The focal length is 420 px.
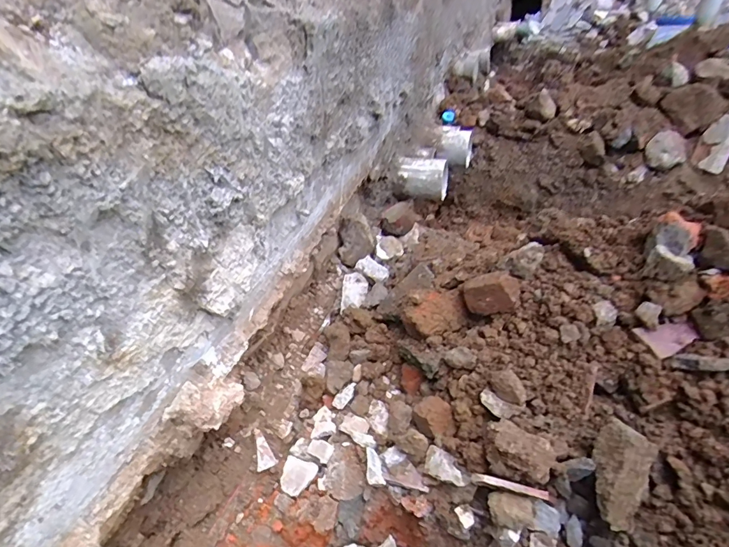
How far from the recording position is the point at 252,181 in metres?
0.53

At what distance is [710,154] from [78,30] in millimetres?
1755

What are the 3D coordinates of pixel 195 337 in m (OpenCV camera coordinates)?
(-0.195, 0.074, 0.479)

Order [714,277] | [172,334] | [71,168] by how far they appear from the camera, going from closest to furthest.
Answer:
[71,168]
[172,334]
[714,277]

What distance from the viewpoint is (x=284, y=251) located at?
673 millimetres

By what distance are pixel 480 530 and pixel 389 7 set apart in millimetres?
1075

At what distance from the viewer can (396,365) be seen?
706mm

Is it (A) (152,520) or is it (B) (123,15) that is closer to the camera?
(B) (123,15)

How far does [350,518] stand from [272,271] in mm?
372

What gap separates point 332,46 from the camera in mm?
688

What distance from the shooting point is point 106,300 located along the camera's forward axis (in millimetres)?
361

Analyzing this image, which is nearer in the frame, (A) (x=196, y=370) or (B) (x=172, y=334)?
(B) (x=172, y=334)

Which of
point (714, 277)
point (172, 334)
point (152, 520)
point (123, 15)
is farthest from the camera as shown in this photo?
point (714, 277)

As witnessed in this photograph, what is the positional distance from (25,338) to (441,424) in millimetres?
479

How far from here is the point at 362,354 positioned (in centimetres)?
72.3

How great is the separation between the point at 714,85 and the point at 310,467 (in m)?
1.75

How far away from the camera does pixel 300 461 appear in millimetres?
598

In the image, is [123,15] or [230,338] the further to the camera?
[230,338]

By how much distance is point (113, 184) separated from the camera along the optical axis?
0.34m

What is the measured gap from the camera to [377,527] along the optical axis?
1.885 feet

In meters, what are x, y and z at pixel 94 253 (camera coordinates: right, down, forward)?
(-0.224, -0.017, 0.345)

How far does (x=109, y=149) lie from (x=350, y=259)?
68.7cm

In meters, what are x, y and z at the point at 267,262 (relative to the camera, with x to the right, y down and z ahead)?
(-0.145, -0.016, 0.623)
